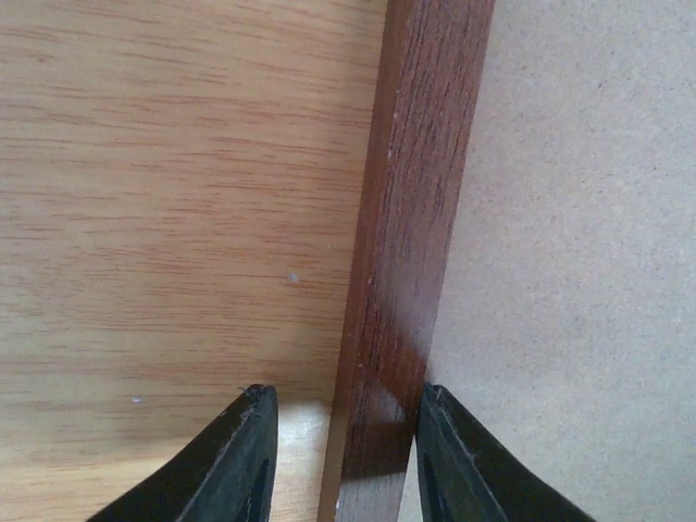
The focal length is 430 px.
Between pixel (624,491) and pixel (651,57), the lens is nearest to pixel (651,57).
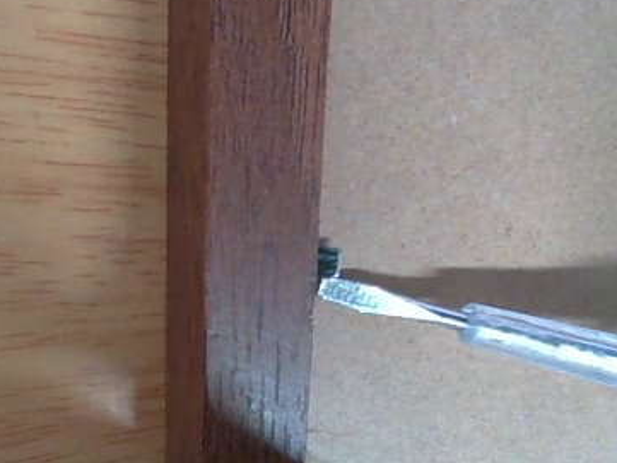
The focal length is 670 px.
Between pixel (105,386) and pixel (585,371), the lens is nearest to pixel (105,386).
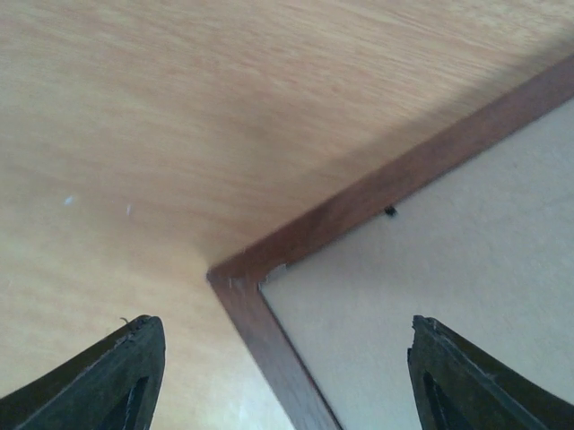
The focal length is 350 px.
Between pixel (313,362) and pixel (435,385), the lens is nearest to pixel (435,385).
